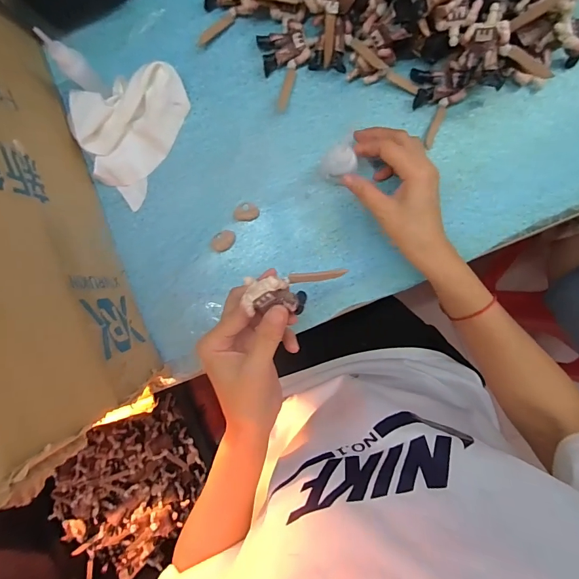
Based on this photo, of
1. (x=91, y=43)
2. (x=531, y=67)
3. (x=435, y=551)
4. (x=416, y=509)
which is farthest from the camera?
(x=91, y=43)

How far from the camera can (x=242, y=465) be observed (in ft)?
0.980

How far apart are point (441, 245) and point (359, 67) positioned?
0.193m

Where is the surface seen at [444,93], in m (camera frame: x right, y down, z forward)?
(0.150, -0.189, 0.361)

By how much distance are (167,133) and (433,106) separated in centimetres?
27.0

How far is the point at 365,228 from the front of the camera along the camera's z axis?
1.249 ft

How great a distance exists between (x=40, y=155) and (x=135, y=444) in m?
0.476

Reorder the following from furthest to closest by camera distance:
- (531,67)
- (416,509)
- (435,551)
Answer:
1. (531,67)
2. (416,509)
3. (435,551)

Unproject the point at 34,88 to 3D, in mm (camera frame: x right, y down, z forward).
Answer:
(-226, -178, 330)

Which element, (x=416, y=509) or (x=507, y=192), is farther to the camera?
(x=507, y=192)

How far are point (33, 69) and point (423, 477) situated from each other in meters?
0.475

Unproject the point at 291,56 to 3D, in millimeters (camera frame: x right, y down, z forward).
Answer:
(2, -226, 363)

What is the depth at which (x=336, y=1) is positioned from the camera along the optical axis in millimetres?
319

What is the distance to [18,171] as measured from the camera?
0.263 metres

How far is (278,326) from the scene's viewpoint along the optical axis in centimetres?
26.9

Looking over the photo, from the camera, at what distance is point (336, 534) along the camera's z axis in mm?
244

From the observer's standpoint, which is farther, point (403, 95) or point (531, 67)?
point (403, 95)

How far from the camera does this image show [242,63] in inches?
14.92

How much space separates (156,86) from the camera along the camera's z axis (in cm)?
35.6

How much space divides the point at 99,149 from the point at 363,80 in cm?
26.9

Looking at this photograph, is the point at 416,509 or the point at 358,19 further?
the point at 358,19

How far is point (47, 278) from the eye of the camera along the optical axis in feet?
0.820

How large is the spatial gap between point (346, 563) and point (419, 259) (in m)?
0.234
